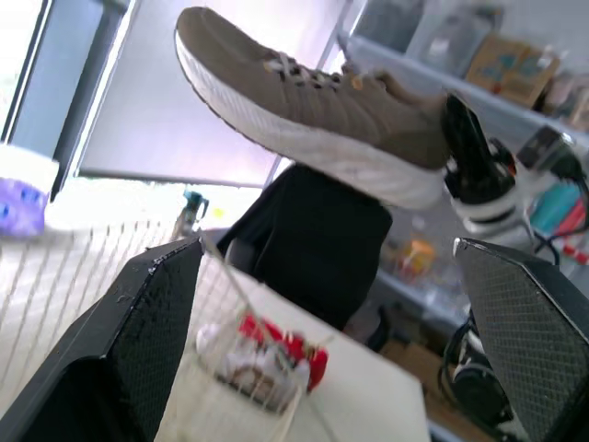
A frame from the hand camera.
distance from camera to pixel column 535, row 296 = 6.9cm
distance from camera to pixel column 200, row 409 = 42.3cm
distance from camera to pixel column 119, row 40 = 93.0cm
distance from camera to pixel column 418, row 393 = 71.1cm
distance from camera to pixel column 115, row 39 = 92.6cm
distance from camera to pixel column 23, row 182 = 52.6cm
